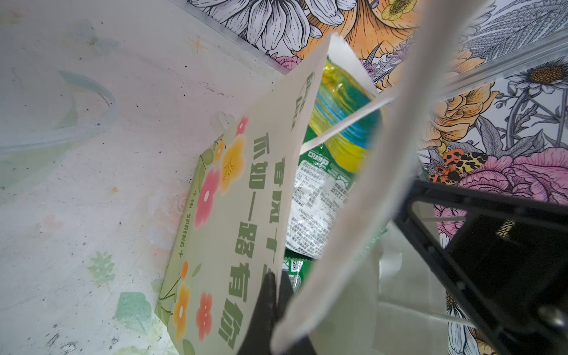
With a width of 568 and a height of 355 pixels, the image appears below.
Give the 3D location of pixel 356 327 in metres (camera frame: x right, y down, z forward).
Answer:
(0.076, 0.139, 0.191)

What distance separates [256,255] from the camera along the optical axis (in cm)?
11.0

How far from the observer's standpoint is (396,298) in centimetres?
17.9

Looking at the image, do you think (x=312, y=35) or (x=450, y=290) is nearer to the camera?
(x=450, y=290)

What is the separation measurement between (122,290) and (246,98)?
344mm

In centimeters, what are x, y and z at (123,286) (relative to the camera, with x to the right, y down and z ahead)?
(-18.2, 12.7, 23.6)

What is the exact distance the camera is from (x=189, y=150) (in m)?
0.315

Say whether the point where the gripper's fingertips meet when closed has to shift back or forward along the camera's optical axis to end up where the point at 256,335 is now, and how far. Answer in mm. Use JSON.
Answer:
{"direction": "back", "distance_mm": 33}

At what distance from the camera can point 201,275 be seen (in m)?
0.168

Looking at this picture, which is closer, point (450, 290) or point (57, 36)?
point (450, 290)

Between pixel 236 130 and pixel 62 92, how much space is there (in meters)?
0.223

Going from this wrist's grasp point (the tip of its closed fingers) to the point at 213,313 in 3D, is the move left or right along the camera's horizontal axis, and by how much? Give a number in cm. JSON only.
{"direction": "left", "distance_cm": 4.3}

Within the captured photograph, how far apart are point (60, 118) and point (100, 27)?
0.433 feet

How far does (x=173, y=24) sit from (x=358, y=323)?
47.2 cm

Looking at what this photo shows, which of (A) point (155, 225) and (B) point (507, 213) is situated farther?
(A) point (155, 225)

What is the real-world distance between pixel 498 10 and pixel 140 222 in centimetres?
73.9

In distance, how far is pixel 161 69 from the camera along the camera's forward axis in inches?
12.24

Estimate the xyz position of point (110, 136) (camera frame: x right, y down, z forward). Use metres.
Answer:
(-0.213, -0.042, 0.254)

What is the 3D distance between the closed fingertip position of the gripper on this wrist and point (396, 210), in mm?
72

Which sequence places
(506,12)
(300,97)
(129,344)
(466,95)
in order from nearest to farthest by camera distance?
1. (300,97)
2. (129,344)
3. (506,12)
4. (466,95)

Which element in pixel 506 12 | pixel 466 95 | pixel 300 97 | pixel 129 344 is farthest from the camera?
pixel 466 95

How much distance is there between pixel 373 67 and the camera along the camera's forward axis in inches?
21.36

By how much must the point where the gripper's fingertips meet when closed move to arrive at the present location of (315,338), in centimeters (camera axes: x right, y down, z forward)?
(4.0, 11.0, 11.1)

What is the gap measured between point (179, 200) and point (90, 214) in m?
0.096

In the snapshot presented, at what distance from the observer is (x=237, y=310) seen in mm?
114

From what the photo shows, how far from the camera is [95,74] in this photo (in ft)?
0.840

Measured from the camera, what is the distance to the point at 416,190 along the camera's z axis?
0.101 metres
